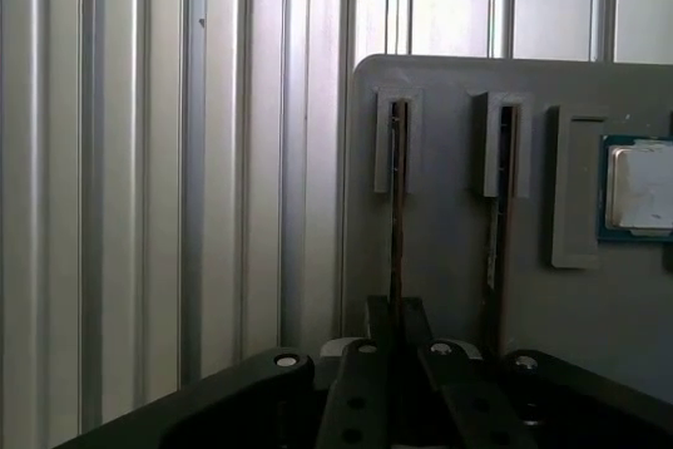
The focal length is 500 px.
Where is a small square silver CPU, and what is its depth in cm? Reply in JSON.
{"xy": [653, 176], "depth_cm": 17.2}
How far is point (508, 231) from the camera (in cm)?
16.5
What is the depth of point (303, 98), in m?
0.190
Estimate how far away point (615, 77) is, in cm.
18.2
